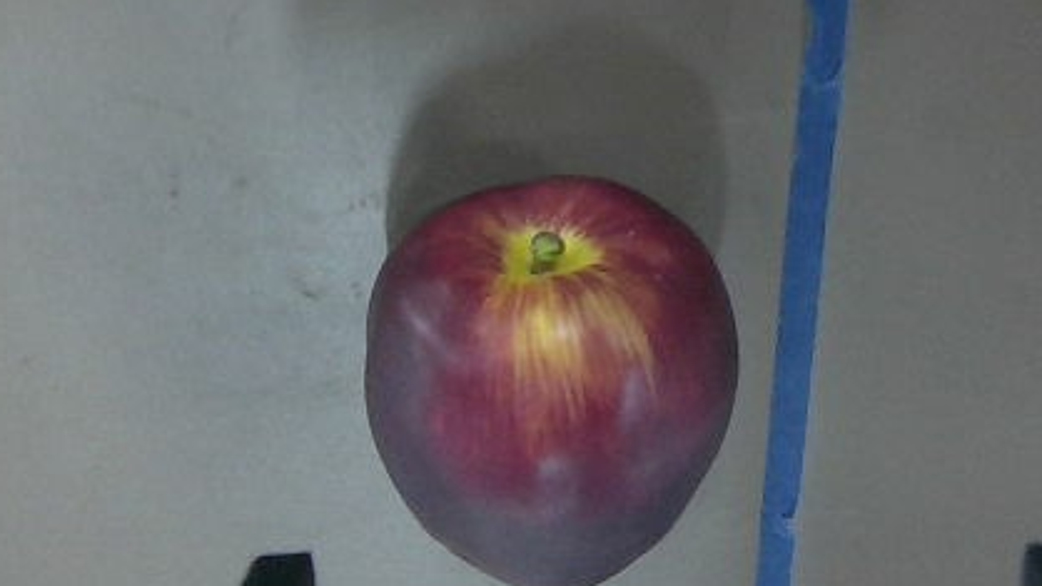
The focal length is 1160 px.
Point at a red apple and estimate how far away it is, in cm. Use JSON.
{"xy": [552, 335], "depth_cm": 22.0}
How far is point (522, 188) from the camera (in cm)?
24.6
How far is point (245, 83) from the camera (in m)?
0.252
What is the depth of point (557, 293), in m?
0.224
